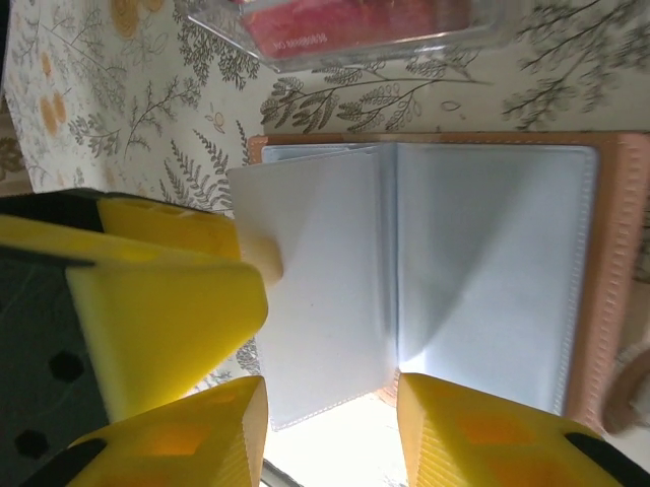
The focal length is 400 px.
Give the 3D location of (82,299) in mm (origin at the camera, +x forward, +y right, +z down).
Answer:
(68, -43, 10)

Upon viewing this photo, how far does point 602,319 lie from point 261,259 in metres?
0.103

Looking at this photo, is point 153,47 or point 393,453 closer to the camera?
point 393,453

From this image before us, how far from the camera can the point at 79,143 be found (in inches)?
14.32

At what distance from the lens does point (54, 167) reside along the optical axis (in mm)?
433

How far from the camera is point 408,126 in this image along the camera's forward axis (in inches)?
5.74

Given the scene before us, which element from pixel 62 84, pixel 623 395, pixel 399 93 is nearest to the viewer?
pixel 623 395

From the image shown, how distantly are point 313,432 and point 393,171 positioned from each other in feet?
0.571

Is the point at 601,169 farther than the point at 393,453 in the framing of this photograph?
No

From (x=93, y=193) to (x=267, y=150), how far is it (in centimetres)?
8.4

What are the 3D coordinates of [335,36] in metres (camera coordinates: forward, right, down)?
(0.140, 0.003, -0.073)

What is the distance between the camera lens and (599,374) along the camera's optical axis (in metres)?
0.119

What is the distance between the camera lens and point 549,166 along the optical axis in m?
0.111

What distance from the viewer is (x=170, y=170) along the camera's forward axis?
26.8 cm

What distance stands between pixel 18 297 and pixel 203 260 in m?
0.033

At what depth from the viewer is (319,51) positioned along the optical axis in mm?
152

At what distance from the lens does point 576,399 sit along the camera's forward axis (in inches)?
4.88

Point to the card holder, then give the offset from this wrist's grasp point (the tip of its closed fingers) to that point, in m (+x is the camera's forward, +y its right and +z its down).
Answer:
(488, 265), offset (0.036, 0.051, -0.028)
